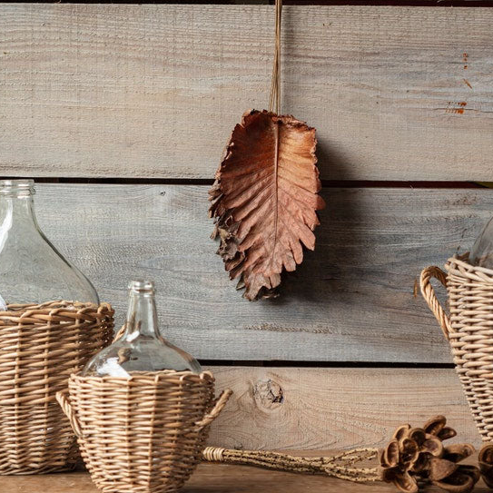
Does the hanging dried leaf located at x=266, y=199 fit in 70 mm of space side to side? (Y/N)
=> N.
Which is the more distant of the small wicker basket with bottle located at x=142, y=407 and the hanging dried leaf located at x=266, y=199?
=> The hanging dried leaf.
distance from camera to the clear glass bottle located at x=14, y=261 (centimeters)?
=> 166.6 cm.
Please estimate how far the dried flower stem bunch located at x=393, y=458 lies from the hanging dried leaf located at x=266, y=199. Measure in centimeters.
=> 41.2 cm.
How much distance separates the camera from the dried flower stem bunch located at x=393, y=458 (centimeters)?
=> 156.8 cm.
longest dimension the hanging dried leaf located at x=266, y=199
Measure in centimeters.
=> 25.5 cm.
